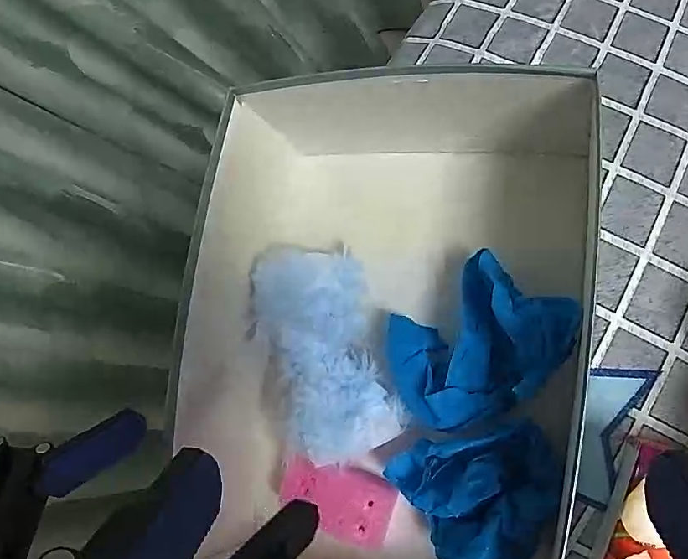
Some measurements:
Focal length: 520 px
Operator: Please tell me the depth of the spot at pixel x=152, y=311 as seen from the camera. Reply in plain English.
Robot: 74.4 centimetres or so.
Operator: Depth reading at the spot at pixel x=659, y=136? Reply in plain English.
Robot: It's about 26.4 centimetres away.
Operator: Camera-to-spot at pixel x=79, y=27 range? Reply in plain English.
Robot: Its depth is about 47.9 centimetres.
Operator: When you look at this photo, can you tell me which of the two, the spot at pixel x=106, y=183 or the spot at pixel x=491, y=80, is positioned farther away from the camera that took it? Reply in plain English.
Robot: Probably the spot at pixel x=106, y=183.
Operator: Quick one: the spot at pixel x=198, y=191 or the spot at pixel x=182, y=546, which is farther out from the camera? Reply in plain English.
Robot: The spot at pixel x=198, y=191 is the farther one.
